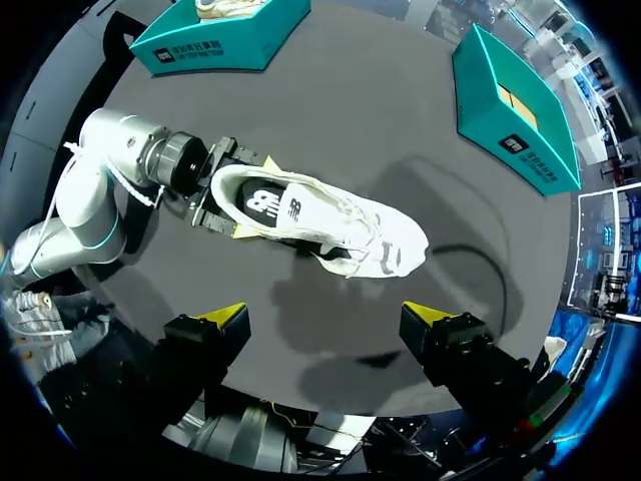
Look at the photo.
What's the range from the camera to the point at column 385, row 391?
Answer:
31 centimetres.
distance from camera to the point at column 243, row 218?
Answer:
23 centimetres.
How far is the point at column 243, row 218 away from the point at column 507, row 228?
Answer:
50 centimetres.
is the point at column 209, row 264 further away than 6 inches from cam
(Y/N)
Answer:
Y.
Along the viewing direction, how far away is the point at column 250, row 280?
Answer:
31 centimetres.
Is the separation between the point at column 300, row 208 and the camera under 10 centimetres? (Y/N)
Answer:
N.
